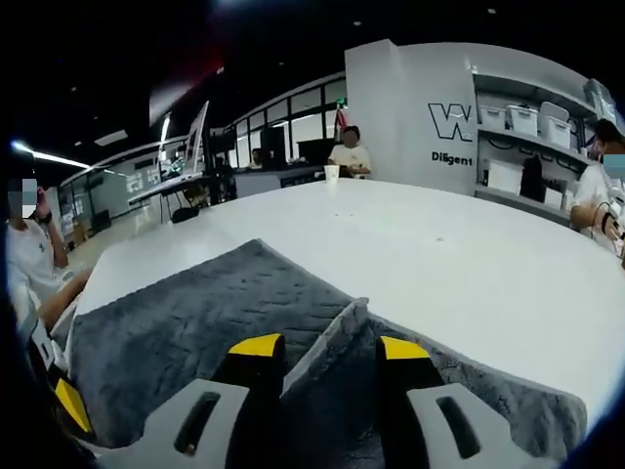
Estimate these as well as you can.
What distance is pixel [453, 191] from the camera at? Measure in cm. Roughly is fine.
The depth is 208 cm.
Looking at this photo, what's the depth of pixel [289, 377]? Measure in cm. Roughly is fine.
Depth: 10 cm.
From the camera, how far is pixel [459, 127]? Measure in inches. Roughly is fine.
It's 68 in away.
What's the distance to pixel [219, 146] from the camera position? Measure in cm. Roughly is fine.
It's 252 cm away.
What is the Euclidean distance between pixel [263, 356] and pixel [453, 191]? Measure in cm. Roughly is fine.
Just about 265 cm.
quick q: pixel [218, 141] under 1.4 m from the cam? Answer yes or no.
no
